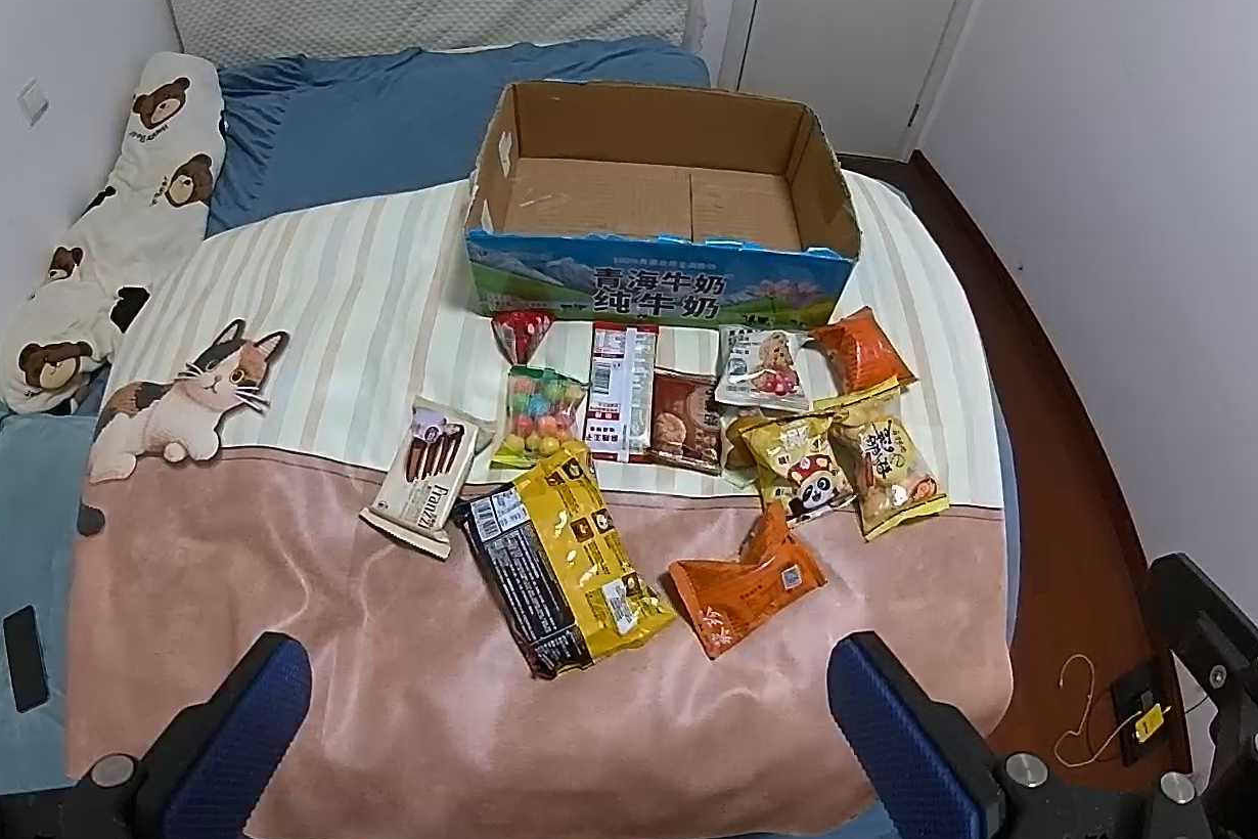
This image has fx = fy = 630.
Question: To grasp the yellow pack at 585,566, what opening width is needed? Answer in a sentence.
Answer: The real width of the yellow pack at 585,566 is roughly 10.1 centimetres.

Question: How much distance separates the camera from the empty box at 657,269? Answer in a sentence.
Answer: The z-distance from the camera to the empty box at 657,269 is 48.2 centimetres.

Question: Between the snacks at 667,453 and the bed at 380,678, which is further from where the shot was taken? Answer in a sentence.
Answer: Between the bed at 380,678 and the snacks at 667,453, the greater distance from the camera belongs to the snacks.

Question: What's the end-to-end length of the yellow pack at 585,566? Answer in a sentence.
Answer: The length of the yellow pack at 585,566 is about 15.2 centimetres.

